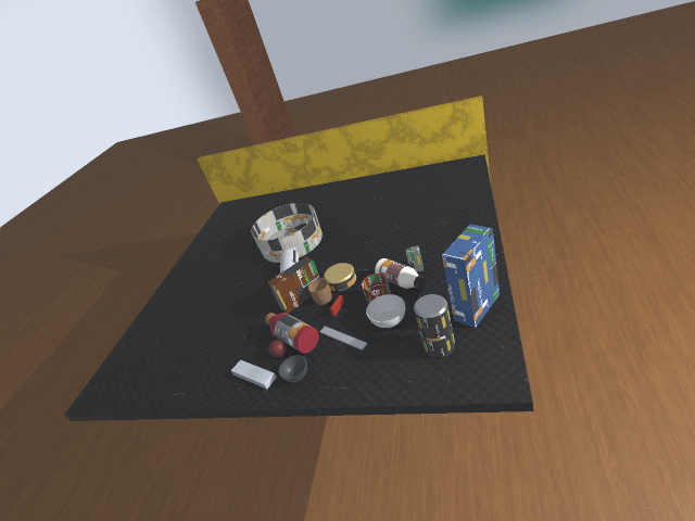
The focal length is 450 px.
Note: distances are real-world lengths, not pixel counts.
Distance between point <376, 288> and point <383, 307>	80 mm
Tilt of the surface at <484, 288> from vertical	0°
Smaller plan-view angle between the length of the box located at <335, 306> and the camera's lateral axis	62°
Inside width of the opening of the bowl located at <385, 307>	88 mm
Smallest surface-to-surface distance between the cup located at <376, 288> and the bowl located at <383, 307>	8 mm
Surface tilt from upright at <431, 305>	90°
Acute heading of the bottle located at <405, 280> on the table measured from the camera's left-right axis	46°
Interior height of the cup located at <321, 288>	44 mm
